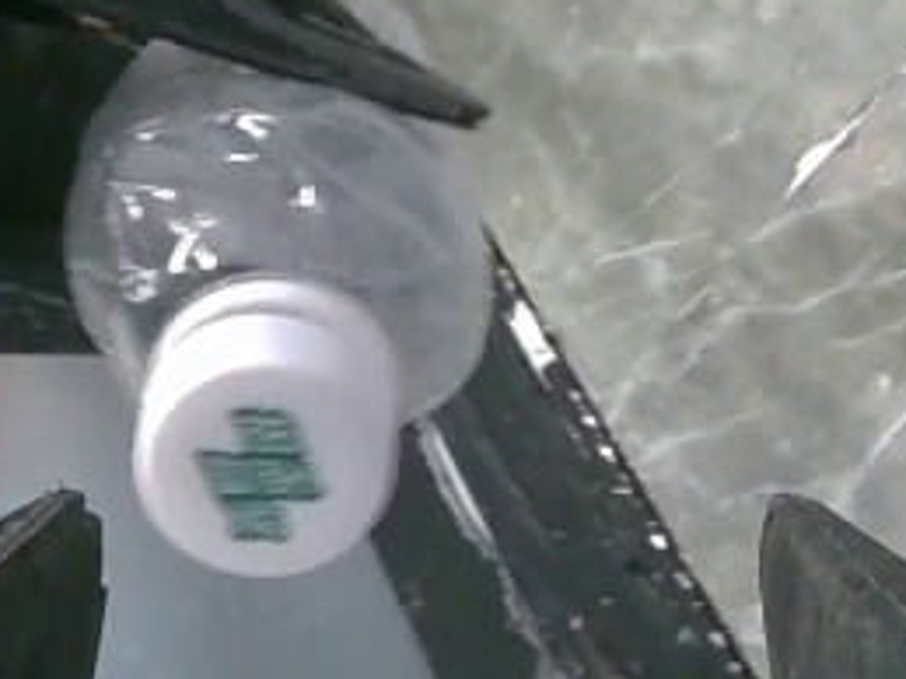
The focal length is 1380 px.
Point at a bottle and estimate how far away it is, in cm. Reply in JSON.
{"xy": [281, 267], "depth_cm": 18.4}
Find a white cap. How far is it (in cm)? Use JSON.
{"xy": [264, 460], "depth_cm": 15.8}
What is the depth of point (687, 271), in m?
0.462
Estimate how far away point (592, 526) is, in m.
0.475
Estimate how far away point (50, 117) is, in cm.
26.5
